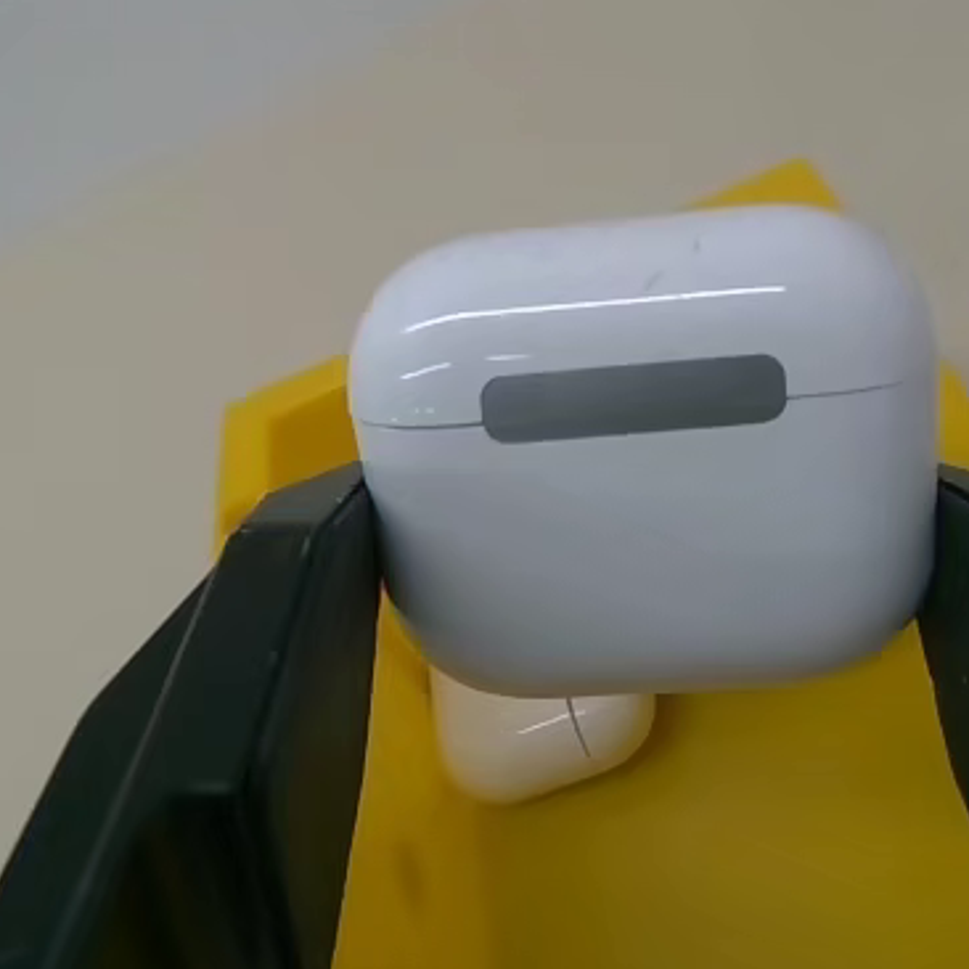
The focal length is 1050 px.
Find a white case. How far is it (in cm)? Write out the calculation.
Position in the image: (644, 451)
Edge pixels: (380, 520), (935, 409)
Apparent size = √((935 − 380)² + (520 − 409)²) = 566 px
True size ≈ 4.7 cm
Distance from the camera = focal length × true size ÷ apparent size = 1050 × 4.7 ÷ 566 = 8.7 cm
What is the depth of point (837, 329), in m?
0.081
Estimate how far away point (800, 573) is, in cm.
8.5
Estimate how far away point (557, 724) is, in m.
0.170
